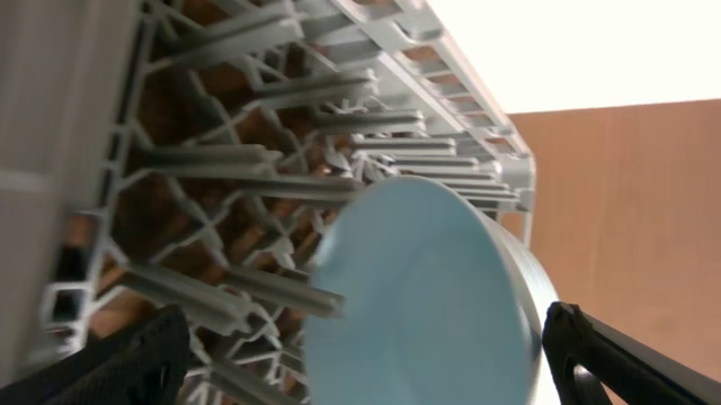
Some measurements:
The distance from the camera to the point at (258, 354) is 22.5 centimeters.
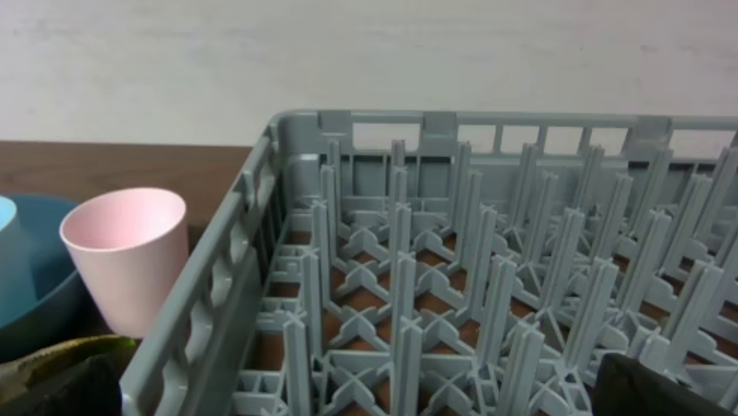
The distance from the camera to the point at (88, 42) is 56.8 centimeters.
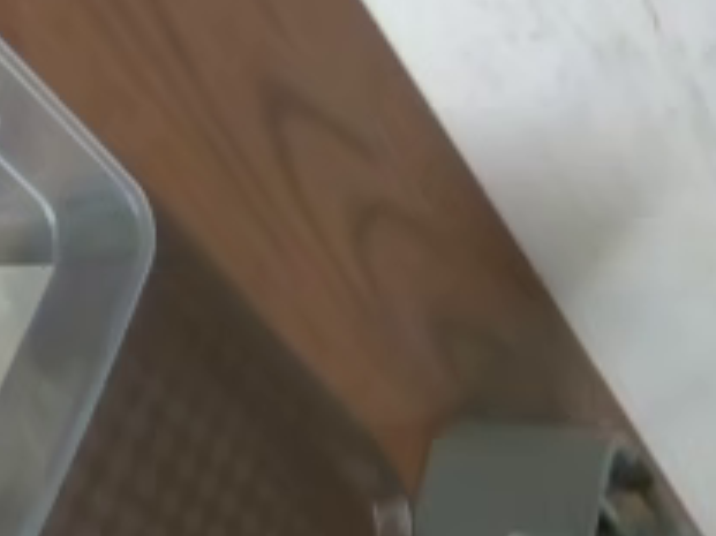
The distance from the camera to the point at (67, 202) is 32.9 centimeters.
